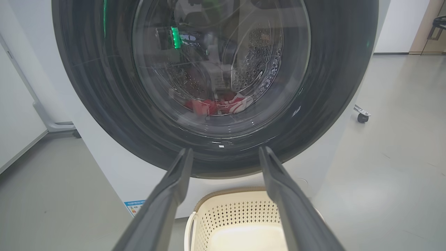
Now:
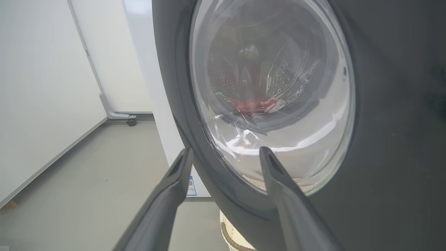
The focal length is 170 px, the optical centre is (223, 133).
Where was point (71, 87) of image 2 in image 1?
out of view
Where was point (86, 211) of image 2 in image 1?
out of view
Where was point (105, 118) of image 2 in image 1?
[44, 131]
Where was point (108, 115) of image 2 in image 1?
[48, 128]
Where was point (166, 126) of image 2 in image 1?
[102, 144]
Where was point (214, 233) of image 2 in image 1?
out of view
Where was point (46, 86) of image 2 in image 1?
out of view
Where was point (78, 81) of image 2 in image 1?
[1, 91]
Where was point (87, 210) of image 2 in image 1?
out of view
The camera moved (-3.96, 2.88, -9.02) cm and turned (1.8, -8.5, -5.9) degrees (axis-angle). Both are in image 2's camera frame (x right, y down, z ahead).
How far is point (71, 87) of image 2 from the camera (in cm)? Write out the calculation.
Match in image 1: out of view, so can't triangulate
Estimated depth ≈ 84.1 cm
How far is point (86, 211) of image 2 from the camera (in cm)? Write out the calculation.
Match in image 1: out of view, so can't triangulate
Estimated depth ≈ 49.5 cm
